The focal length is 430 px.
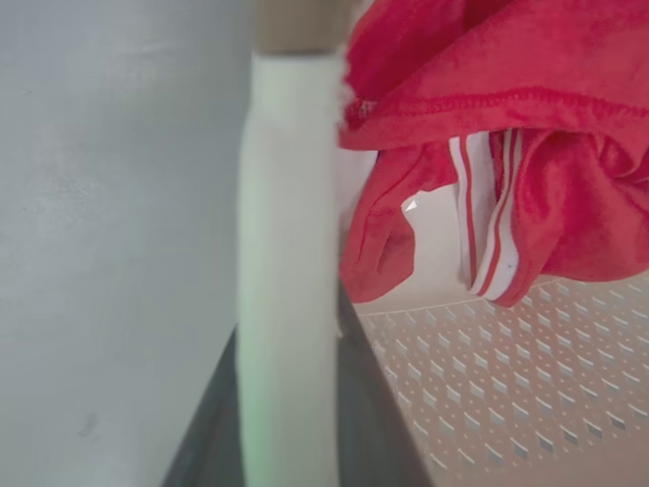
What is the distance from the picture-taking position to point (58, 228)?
7.70 inches

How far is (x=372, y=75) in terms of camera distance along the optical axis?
17.8 cm

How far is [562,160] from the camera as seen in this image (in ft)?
0.64

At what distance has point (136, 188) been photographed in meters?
0.20

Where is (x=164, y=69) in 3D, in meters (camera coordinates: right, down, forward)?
(-0.068, -0.074, 0.181)

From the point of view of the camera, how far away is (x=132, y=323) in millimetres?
227

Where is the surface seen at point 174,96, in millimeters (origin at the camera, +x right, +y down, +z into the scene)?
(-65, -64, 184)

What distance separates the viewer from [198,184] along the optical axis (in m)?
0.20

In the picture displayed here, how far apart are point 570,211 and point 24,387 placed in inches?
11.95

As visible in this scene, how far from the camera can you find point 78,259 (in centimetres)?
20.4

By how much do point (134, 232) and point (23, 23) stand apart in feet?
0.32

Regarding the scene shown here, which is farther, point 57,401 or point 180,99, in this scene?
point 57,401

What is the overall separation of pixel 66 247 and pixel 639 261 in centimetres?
27.8

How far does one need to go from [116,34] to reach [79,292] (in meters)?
0.12

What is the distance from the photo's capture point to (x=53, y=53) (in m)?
0.17

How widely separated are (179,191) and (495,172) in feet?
0.48

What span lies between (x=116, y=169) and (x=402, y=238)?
0.14m

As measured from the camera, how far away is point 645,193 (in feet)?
0.66

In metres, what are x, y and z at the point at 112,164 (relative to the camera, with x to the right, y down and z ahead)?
(-0.096, -0.036, 0.190)

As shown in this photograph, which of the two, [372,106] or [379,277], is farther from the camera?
[379,277]
